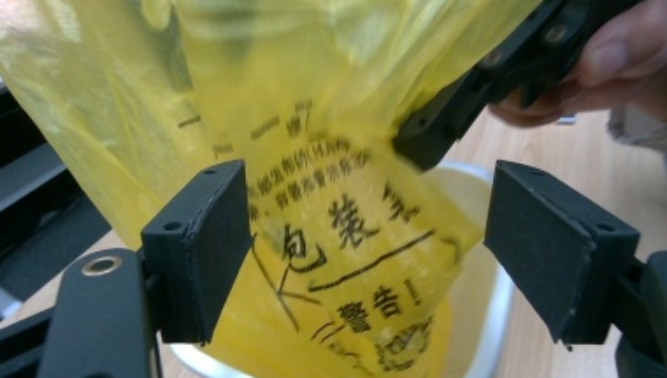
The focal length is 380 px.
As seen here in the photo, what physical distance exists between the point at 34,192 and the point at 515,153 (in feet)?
7.013

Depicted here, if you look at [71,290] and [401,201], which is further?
[401,201]

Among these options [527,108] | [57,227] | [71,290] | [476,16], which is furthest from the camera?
[57,227]

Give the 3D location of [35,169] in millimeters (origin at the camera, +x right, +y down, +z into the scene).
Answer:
(-1312, -85, 1685)

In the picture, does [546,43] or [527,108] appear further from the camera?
[527,108]

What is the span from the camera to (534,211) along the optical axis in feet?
0.279

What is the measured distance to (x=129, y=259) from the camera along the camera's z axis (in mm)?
71

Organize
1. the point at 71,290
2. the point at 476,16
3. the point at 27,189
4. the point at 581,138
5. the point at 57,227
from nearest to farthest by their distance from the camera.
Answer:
the point at 71,290 → the point at 476,16 → the point at 581,138 → the point at 27,189 → the point at 57,227

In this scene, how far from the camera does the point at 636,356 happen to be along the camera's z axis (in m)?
0.064

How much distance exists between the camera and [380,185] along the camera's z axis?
0.151m

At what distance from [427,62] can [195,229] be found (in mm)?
105

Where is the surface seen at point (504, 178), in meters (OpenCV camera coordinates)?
(0.044, -0.003, 0.097)

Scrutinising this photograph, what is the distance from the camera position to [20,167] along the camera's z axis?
65.37 inches

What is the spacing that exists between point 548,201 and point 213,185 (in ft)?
0.250

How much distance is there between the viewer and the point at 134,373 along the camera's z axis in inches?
1.93

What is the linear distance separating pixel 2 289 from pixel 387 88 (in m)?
1.952

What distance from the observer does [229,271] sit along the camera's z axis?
3.57 inches

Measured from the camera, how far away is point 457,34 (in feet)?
0.451

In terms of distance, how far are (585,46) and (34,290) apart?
186.0 cm

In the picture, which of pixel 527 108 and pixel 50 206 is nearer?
pixel 527 108

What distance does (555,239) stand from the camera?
0.078m

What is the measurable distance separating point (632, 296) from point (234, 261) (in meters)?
0.082

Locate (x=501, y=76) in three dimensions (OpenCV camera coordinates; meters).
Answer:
(0.063, -0.042, 0.141)
